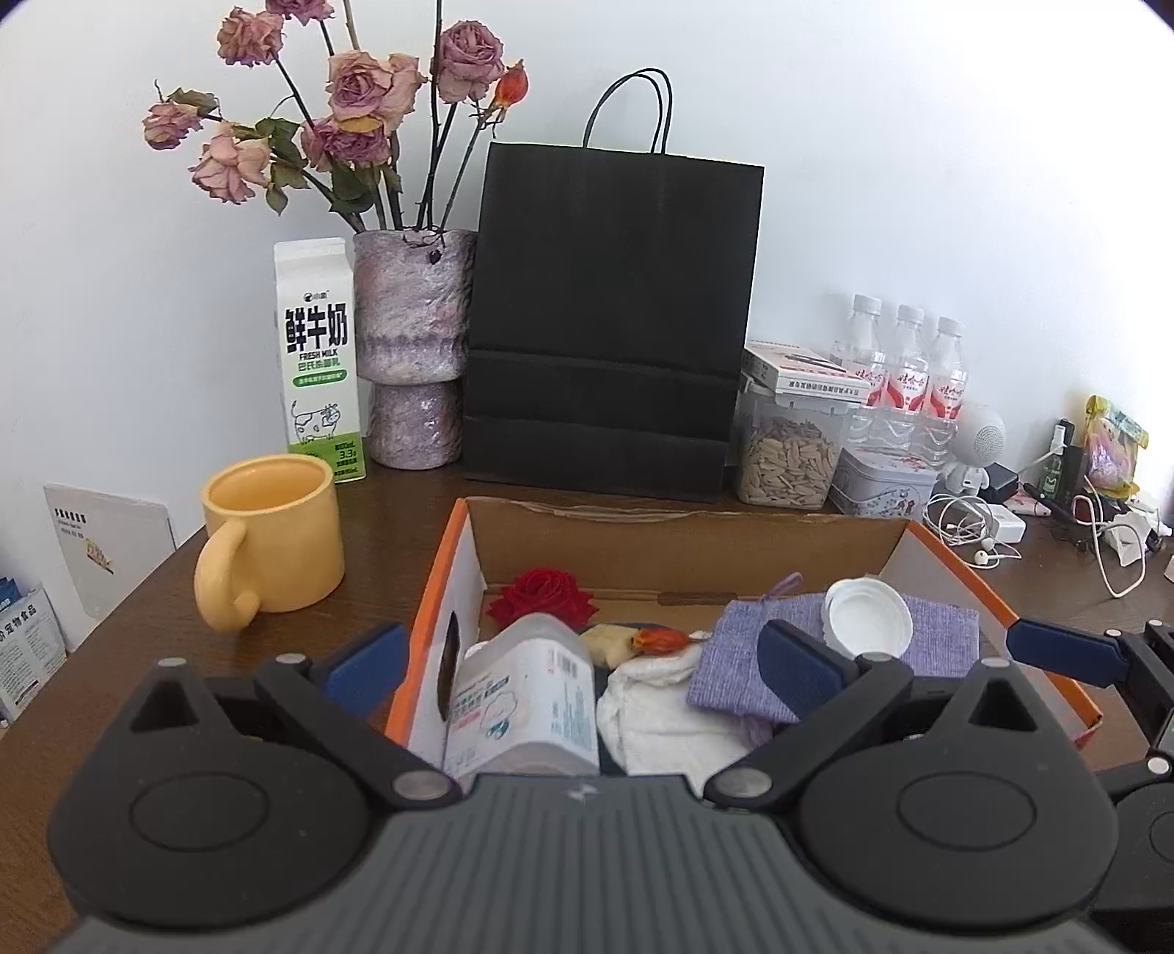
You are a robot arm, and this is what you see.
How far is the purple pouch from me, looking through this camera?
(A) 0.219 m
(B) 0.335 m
A
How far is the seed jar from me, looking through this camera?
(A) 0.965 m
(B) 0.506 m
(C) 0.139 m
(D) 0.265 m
B
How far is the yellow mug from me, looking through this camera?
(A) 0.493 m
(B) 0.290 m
B
